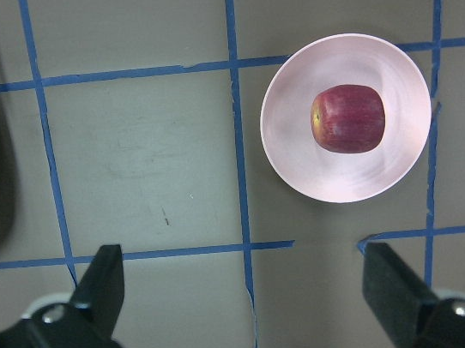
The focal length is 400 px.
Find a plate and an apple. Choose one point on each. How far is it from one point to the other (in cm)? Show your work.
Plate: at (292, 159), depth ≈ 48.9 cm
Apple: at (348, 119), depth ≈ 41.0 cm
Difference across the image ≈ 5.8 cm
Depth difference = 48.9 − 41.0 = 7.9 cm
Straight-line distance = √(difference across the image² + depth difference²) = √(5.8² + 7.9²) = 9.8 cm
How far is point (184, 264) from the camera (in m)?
0.535
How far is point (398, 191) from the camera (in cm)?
50.8
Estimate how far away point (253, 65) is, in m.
0.476
